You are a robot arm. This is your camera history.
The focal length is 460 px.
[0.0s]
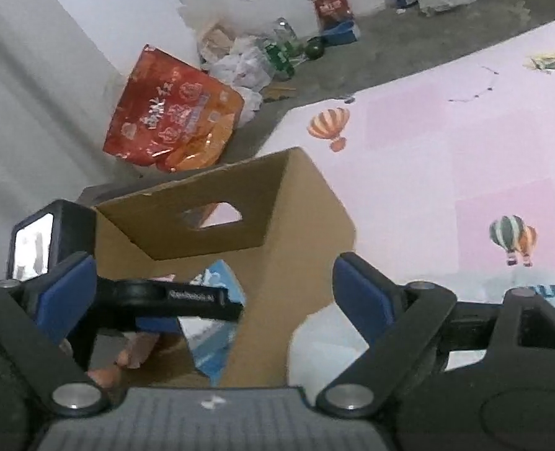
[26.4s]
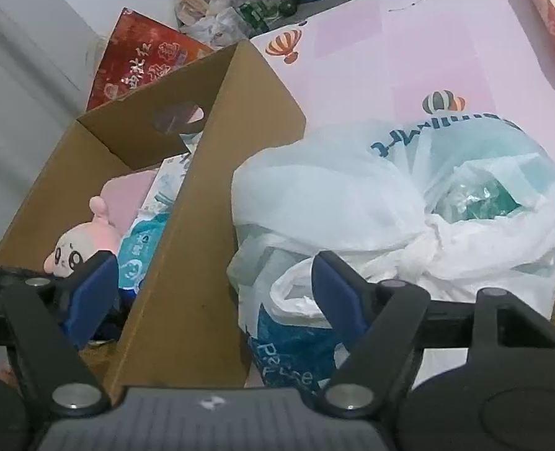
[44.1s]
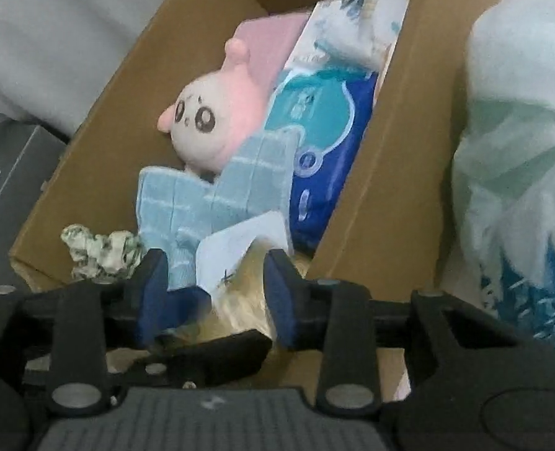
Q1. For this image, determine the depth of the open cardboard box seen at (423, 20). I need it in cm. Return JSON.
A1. {"answer_cm": 21.1}

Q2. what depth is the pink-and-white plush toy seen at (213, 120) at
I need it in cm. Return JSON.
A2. {"answer_cm": 36.8}

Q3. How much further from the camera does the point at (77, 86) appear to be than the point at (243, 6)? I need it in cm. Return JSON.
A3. {"answer_cm": 94.6}

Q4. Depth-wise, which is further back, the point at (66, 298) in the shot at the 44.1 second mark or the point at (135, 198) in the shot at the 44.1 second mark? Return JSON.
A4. {"answer": "point at (135, 198) in the shot at the 44.1 second mark"}

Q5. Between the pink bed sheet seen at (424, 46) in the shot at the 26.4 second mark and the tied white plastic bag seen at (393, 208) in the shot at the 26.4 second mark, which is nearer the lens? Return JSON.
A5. {"answer": "tied white plastic bag"}

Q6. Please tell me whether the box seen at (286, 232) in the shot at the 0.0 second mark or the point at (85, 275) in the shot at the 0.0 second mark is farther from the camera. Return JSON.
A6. {"answer": "box seen at (286, 232) in the shot at the 0.0 second mark"}

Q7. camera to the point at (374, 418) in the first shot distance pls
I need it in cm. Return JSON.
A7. {"answer_cm": 6.2}

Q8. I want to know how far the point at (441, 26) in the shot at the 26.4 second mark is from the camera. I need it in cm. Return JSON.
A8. {"answer_cm": 45.7}

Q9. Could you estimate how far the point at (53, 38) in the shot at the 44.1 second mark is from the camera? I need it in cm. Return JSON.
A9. {"answer_cm": 132.0}

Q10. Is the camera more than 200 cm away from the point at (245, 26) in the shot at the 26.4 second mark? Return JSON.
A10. {"answer": false}

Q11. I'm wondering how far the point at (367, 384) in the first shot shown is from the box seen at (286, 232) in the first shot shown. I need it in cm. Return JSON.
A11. {"answer_cm": 26.6}

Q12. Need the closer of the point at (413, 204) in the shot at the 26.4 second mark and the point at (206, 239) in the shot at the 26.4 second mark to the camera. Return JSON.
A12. {"answer": "point at (413, 204) in the shot at the 26.4 second mark"}

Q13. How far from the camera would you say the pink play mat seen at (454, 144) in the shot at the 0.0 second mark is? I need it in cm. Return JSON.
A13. {"answer_cm": 45.5}

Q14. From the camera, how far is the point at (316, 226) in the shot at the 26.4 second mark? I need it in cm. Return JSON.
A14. {"answer_cm": 24.5}

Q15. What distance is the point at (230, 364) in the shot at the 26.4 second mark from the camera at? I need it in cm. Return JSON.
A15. {"answer_cm": 30.4}

